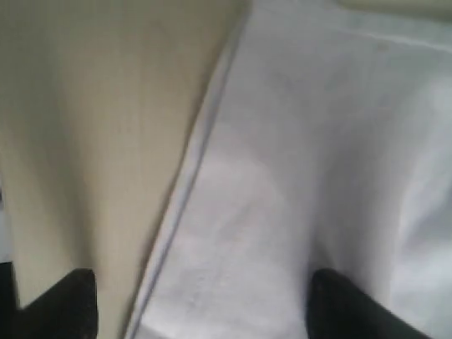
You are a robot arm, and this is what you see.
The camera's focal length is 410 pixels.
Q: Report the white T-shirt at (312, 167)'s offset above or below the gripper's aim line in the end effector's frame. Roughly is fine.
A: Up 3 centimetres.
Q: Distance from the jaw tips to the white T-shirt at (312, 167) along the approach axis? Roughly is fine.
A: ~2 centimetres.
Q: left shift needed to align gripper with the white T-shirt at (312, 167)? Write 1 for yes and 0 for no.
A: 0
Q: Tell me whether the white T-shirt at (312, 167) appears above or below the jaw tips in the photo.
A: Above.
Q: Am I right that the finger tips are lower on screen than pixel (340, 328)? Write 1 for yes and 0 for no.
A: 0.
